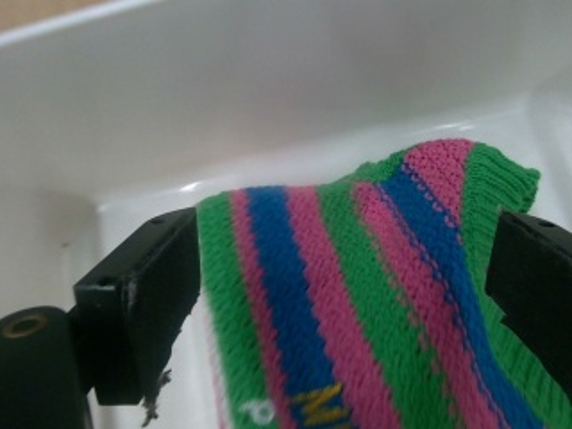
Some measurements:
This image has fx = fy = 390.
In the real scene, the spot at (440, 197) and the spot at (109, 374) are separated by 111 millimeters, point to point.
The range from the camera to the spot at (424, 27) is 126 millimeters.
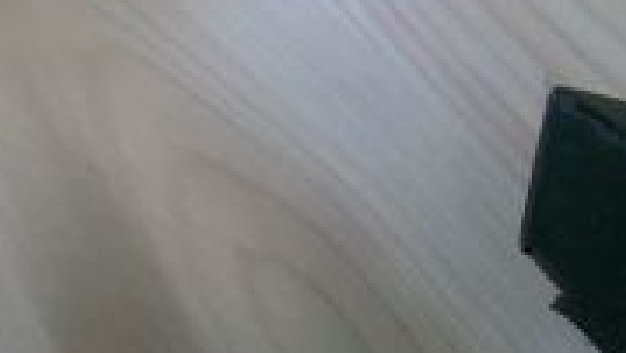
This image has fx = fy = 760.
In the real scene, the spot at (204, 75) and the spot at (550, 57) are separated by 67 millimeters, point to point.
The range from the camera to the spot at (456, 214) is 144 millimeters.
